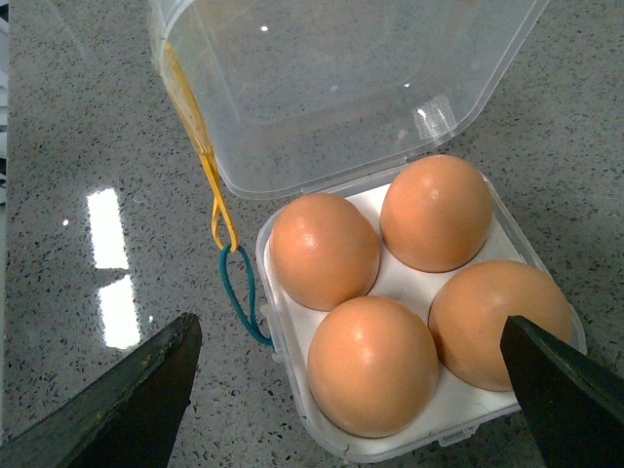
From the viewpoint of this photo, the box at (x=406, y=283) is 0.148 m away.
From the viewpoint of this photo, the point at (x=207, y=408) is 0.165 m away.
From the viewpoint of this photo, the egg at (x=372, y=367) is 0.112 m away.
